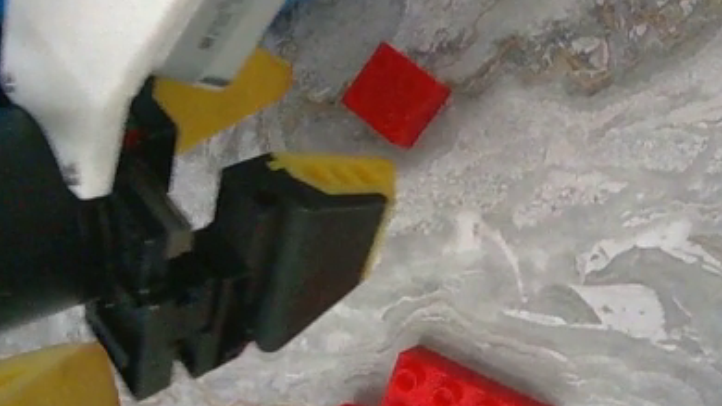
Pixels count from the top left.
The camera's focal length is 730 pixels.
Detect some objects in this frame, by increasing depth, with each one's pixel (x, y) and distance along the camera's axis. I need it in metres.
- yellow toy brick: [199, 114], 0.261 m
- red toy brick: [391, 93], 0.298 m

